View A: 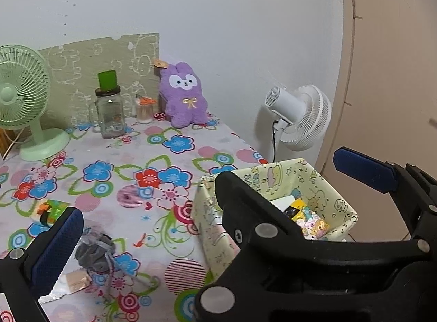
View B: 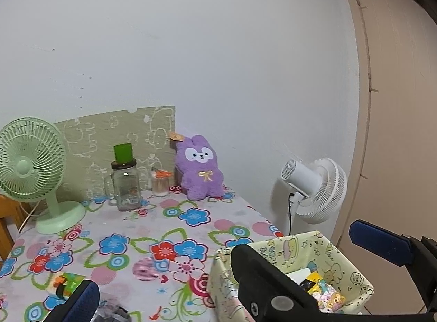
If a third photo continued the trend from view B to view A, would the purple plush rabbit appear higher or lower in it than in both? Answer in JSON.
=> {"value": "higher"}
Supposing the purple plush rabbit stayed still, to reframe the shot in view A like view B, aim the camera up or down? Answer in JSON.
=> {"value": "up"}
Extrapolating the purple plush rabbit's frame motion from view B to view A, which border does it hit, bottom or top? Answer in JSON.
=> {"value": "top"}
